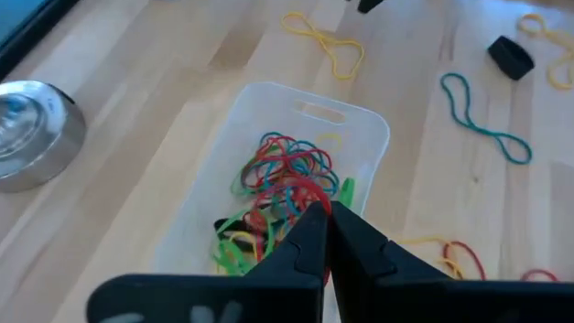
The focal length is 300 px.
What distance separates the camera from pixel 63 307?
0.271 metres

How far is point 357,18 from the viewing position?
425 millimetres

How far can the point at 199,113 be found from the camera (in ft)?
1.179

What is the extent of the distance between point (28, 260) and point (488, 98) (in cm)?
53.9

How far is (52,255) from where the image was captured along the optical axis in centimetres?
29.1

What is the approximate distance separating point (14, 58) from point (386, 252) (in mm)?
527

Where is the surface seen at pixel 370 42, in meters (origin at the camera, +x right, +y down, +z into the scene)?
(0.114, -0.163, 0.406)

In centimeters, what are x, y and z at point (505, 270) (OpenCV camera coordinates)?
(21.1, 10.5, 28.0)

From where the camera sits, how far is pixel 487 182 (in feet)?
1.042

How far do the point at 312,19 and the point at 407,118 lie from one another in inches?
7.87

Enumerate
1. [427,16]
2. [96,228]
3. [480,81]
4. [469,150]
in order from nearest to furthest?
[96,228]
[469,150]
[480,81]
[427,16]

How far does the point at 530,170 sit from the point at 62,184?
51.6 centimetres

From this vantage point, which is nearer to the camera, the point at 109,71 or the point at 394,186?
the point at 394,186

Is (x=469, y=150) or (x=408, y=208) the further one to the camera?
(x=469, y=150)

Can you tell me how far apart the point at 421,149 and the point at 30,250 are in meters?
0.424

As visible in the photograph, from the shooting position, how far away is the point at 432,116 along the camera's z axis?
0.354 meters

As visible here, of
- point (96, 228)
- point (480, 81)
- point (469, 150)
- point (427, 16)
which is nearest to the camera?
point (96, 228)

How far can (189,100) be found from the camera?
1.207 ft

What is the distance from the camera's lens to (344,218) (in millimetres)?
89

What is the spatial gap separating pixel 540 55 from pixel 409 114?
21.5 centimetres

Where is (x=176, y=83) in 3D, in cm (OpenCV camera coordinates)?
(-14.2, -9.9, 37.9)

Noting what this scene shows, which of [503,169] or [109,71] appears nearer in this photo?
[503,169]

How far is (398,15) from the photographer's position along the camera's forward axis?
428 mm
